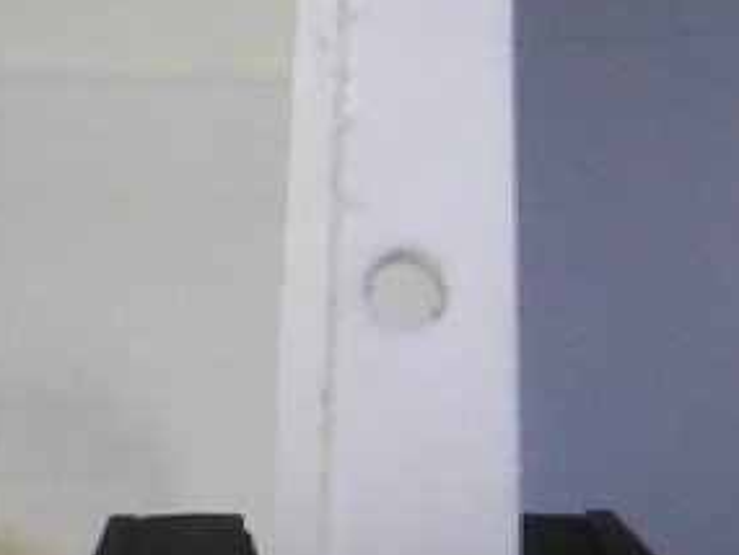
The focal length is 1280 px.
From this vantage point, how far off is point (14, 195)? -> Looks like 339 mm.
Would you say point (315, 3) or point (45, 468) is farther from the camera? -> Point (45, 468), it's more distant.
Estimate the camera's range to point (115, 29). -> Around 320 mm.
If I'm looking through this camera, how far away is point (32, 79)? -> Its depth is about 349 mm.
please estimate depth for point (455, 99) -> That's 99 mm.
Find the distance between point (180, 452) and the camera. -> Close to 309 mm.
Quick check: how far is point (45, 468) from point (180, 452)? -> Close to 32 mm.
